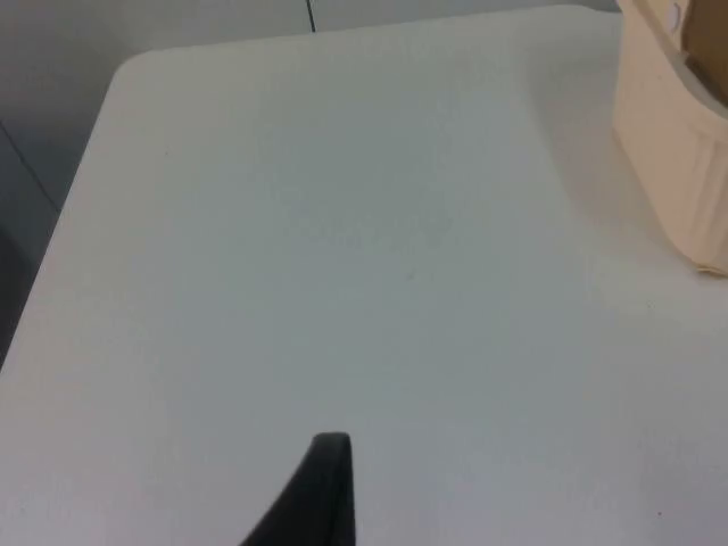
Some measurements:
Q1. Guess how far the box located at (676, 171) is from the lens.
A1. 47.0 centimetres.

Q2. Is it the case that the point at (168, 347) lies farther from the camera than the point at (168, 115)?
A2. No.

Q3. distance from the box located at (676, 171) to the point at (610, 97)?
A3. 18.3 centimetres.

